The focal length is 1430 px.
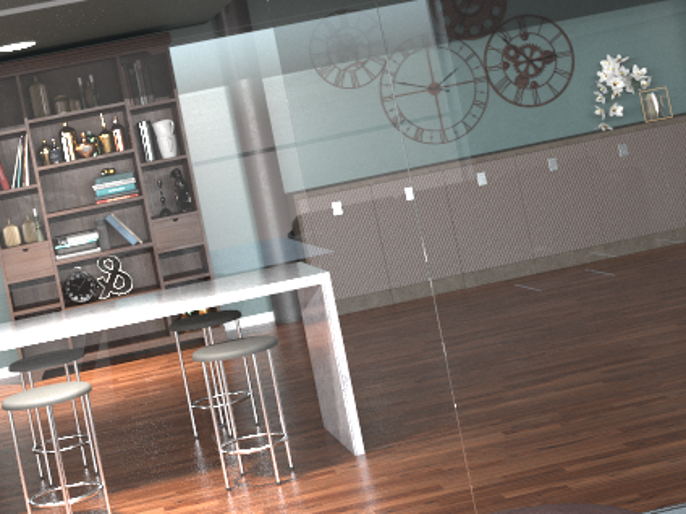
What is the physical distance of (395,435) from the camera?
3779 millimetres

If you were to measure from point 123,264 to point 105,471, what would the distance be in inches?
20.6

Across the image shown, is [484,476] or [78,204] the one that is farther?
[484,476]

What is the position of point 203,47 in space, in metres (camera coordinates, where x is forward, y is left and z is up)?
(3.62, 0.35, 0.53)

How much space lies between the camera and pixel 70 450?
361 cm

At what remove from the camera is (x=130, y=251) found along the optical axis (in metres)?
3.61

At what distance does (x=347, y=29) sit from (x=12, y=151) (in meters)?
0.91

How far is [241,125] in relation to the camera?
12.0ft

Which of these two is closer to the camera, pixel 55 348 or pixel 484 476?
pixel 55 348

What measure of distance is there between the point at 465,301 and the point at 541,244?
0.82 feet

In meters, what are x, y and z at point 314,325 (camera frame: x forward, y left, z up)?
(3.72, 0.07, -0.18)

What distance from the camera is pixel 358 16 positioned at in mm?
3694

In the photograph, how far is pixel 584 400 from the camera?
388cm

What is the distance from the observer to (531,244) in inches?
151

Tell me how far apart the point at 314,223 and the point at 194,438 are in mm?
627

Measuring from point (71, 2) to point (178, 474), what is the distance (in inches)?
48.4

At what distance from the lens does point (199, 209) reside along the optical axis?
143 inches

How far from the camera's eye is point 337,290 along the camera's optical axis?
3.73 metres

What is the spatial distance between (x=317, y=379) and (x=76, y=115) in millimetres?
914

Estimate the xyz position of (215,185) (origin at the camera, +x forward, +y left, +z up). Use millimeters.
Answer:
(3645, 323, 183)

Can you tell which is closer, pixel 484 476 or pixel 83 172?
pixel 83 172
